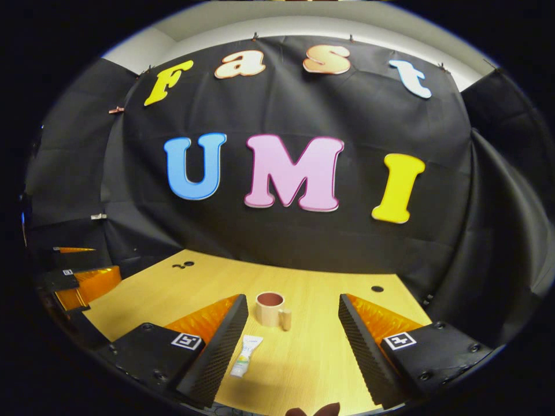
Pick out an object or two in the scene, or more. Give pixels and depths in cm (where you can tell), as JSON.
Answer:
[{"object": "toothpaste", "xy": [245, 355]}, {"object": "cup", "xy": [271, 310], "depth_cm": 39.4}]

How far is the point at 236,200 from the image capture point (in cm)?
73.2

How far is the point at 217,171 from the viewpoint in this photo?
2.315ft

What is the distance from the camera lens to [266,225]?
2.425 ft

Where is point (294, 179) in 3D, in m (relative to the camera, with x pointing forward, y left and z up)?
(0.665, -0.061, 0.118)

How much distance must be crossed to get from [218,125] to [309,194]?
48.2 cm

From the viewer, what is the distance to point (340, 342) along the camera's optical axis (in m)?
0.329

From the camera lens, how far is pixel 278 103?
597 millimetres

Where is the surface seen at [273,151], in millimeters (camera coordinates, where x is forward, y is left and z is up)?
(651, 18, 233)

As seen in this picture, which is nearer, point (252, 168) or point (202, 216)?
point (252, 168)

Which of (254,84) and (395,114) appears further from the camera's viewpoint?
(254,84)

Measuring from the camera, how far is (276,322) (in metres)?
0.405

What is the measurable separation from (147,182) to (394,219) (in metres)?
1.186

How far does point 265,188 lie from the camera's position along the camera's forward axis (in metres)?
0.692

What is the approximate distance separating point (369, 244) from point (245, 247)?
537mm

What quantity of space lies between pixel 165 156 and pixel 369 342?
94.7cm

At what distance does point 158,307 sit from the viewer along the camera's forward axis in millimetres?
430

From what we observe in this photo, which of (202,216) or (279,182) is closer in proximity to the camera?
(279,182)
